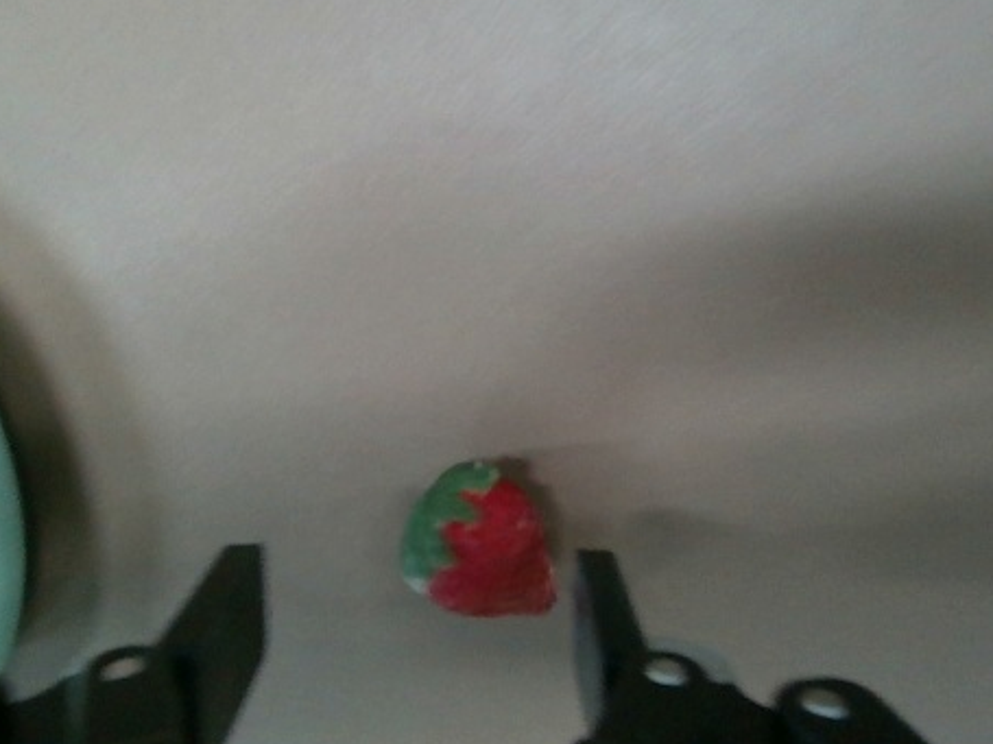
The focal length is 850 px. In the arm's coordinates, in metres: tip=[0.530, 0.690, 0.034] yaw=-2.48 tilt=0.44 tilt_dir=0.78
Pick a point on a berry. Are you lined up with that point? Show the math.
Berry: at (479, 542)
Going straight down, the gripper lands at: (449, 564)
Error right in the picture ~ 0.006 m
Error up in the picture ~ 0.005 m
Picture right, in the arm's axes = (cos(yaw), sin(yaw)) = (cos(-2.48), sin(-2.48)) = (-0.789, -0.614)
Picture up, in the arm's axes = (-sin(yaw), cos(yaw)) = (0.614, -0.789)
Move = error right * picture right + error up * picture up = 0.006 * (-0.789, -0.614) + 0.005 * (0.614, -0.789) = (-0.002, -0.008) m
Goal = tip + move = (0.530, 0.690) + (-0.002, -0.008) = (0.528, 0.682) m
Length of the move = sqrt((-0.002)**2 + (-0.008)**2) = 0.008 m
Lined up (within 0.02 m)? 0.008 < 0.02, so yes
